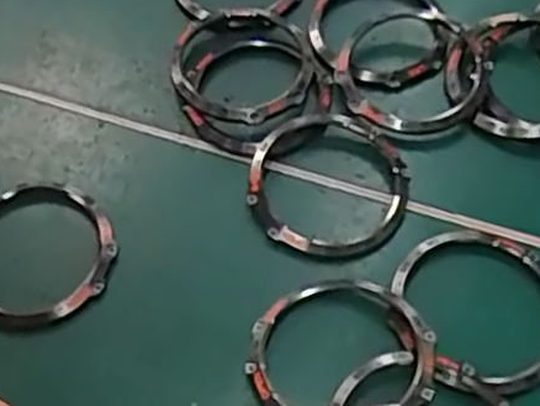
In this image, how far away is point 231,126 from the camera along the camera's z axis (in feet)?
0.872

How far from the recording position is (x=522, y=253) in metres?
0.249

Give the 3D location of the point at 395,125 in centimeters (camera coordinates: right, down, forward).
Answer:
(3.9, -2.5, 26.6)

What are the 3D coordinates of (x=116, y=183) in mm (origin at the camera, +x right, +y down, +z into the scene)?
(-49, -6, 262)

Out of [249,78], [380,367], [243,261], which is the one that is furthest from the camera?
[249,78]

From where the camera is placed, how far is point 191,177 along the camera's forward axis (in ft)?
0.867

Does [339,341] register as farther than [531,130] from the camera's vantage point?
No

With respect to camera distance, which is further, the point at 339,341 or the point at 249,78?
the point at 249,78

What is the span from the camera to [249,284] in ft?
0.795

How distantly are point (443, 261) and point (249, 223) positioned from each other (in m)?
0.057

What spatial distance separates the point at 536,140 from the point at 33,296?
16.1cm

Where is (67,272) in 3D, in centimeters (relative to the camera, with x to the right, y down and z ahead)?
(-6.0, 2.1, 24.4)

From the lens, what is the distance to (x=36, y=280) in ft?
0.794

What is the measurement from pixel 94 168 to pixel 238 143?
0.047 metres

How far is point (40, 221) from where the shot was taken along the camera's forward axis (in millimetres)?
252

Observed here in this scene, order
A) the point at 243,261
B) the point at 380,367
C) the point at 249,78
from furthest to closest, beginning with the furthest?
1. the point at 249,78
2. the point at 243,261
3. the point at 380,367

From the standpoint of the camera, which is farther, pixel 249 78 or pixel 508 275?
pixel 249 78

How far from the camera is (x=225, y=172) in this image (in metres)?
0.264

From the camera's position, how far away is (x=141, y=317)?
0.779 ft

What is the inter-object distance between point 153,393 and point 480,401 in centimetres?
8.5

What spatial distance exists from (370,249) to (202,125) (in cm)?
6.7

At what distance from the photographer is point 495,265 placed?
0.247 m
